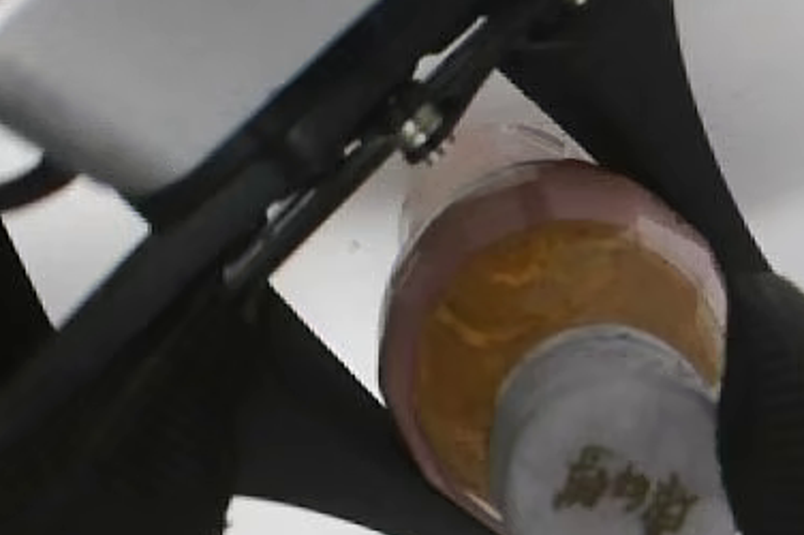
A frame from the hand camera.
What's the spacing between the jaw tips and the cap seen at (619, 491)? 0.021 meters
